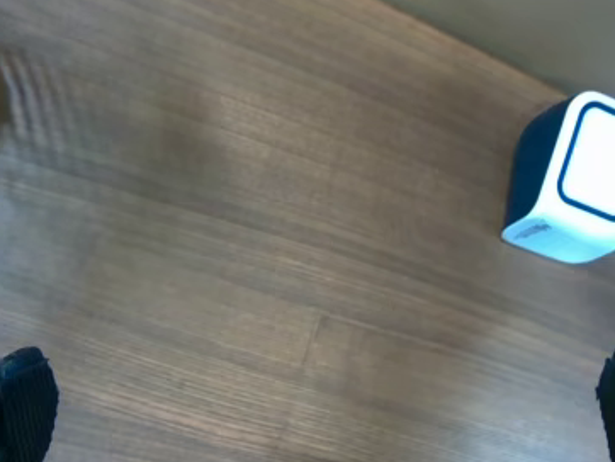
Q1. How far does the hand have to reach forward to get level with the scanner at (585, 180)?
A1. ~0.313 m

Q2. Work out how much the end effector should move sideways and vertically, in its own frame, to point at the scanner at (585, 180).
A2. right 0.198 m, down 0.114 m

